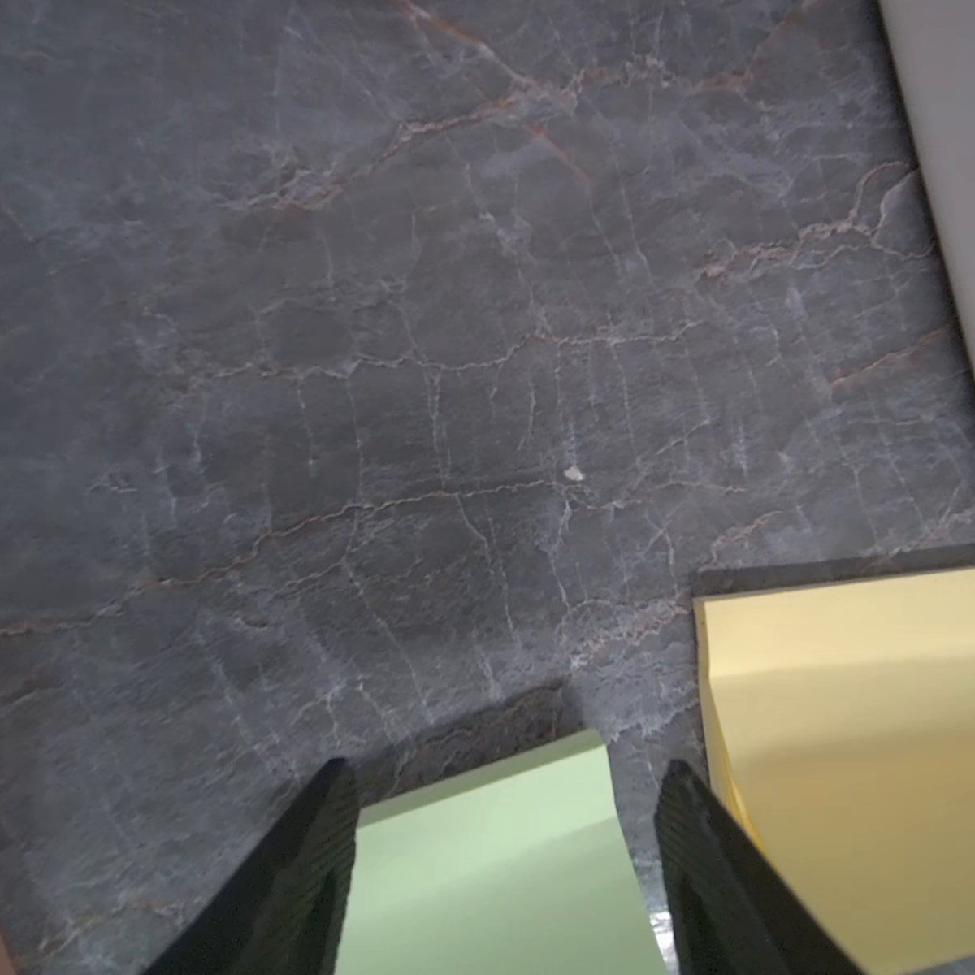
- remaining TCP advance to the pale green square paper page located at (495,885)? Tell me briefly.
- 8 mm forward.
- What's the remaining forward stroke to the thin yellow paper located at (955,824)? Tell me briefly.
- 14 mm ahead.
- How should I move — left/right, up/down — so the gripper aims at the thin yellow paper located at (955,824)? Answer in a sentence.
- The move is 103 mm right and 32 mm down.
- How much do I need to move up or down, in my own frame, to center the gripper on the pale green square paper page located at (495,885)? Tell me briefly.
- 42 mm down in the tool frame.
